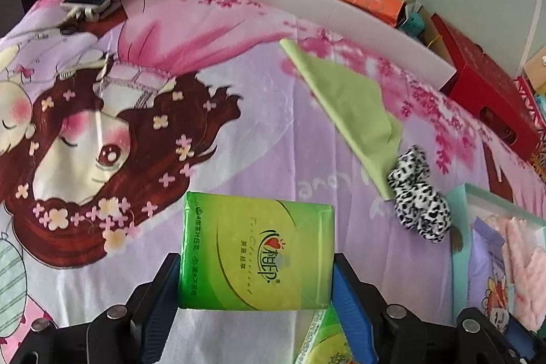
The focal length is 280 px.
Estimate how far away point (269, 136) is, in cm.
22.0
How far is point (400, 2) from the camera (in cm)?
28.8
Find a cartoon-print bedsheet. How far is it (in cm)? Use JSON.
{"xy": [61, 160], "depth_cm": 17.2}
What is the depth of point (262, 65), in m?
0.258
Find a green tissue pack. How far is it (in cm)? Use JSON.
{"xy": [250, 254], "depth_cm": 10.2}
